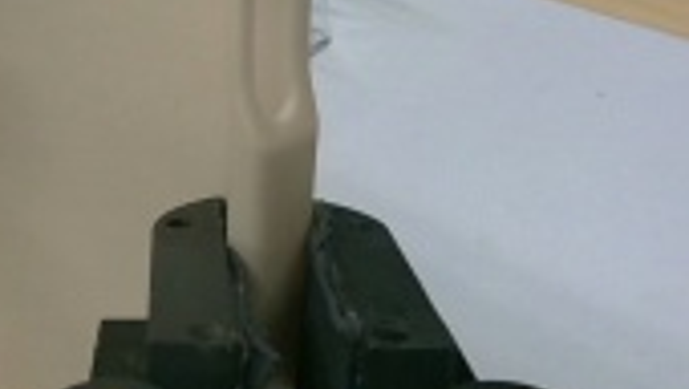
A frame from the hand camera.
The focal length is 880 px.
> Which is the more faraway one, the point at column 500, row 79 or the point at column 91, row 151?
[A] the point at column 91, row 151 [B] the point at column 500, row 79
[B]
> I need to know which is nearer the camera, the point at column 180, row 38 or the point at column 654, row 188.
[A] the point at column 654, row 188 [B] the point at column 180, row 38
[B]
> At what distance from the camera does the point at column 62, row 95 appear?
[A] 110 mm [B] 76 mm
[A]
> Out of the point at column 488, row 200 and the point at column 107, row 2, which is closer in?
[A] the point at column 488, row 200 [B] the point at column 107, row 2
[B]
